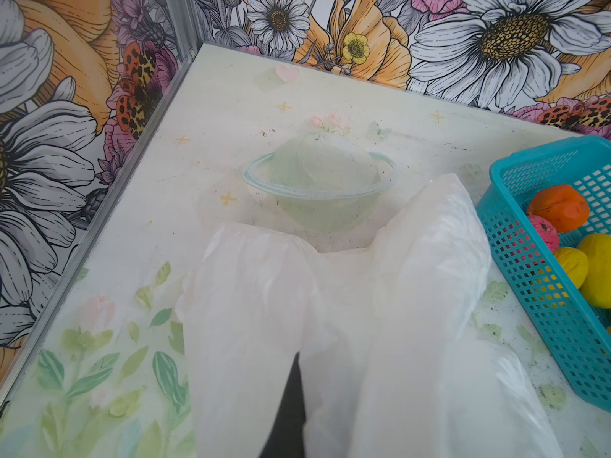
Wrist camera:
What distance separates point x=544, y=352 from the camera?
roughly 37.2 centimetres

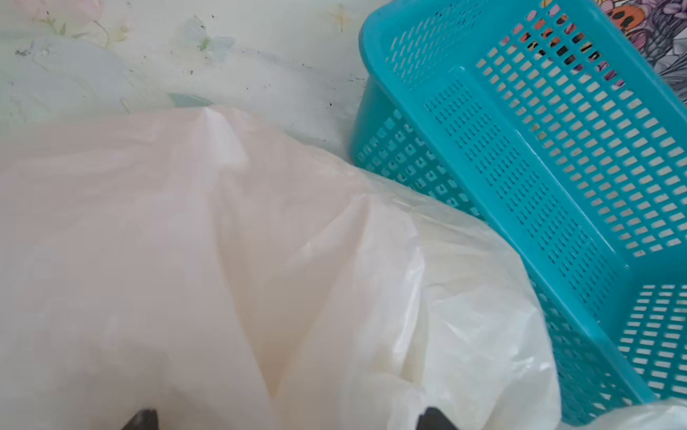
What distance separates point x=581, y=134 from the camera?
roughly 39.1 centimetres

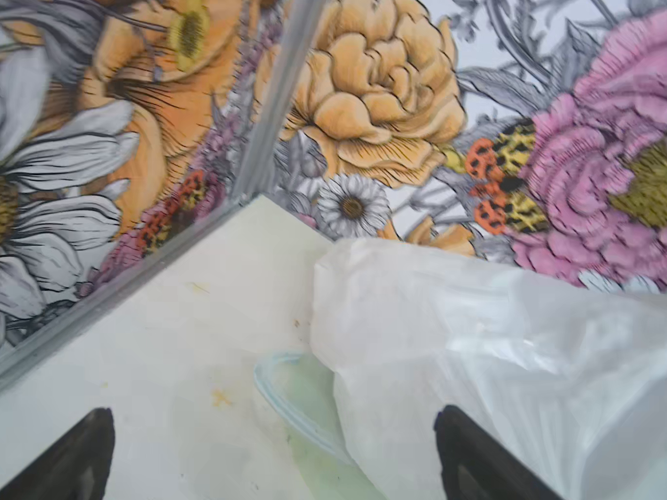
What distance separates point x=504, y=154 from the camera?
roughly 49.7 centimetres

